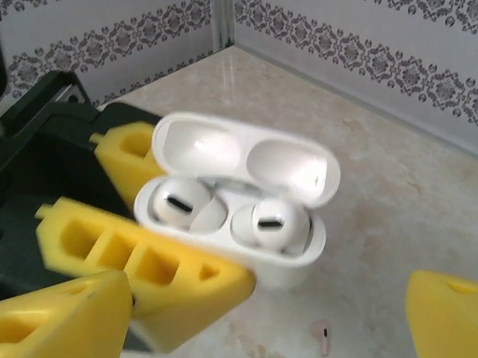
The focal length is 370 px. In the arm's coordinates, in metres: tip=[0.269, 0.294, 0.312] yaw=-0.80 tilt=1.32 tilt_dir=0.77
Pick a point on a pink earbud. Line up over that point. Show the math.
Pink earbud: pixel (321, 335)
Spot straight below the gripper: below the picture
Offset right in the picture ≈ 0.058 m
Offset up in the picture ≈ 0.114 m
Picture right, in the arm's axes = (cos(yaw), sin(yaw)) = (cos(-0.80), sin(-0.80)) = (0.697, -0.717)
Picture up, in the arm's axes = (-sin(yaw), cos(yaw)) = (0.717, 0.697)
Move = offset right · picture right + offset up · picture up = 0.058 · (0.697, -0.717) + 0.114 · (0.717, 0.697) = (0.122, 0.038) m
Goal = tip + move = (0.269, 0.294) + (0.122, 0.038) = (0.391, 0.332) m
Length of the move = √(0.122² + 0.038²) = 0.128 m
Lined up already (within 0.02 m)? 0.128 ≥ 0.02, so no
